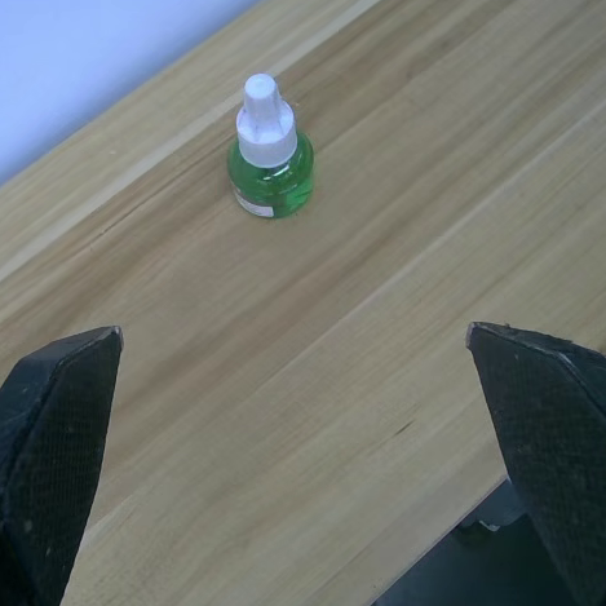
Prompt: Before I do anything, I need to know how wide the white ribbed cap is.
Response: 1.0 inches

Prompt: Checking: how far is the bottle at column 271, row 155 from the white ribbed cap at column 265, row 123?
Response: 0.7 inches

Prompt: Compute the depth of the white ribbed cap in camera coordinates.
Response: 8.3 inches

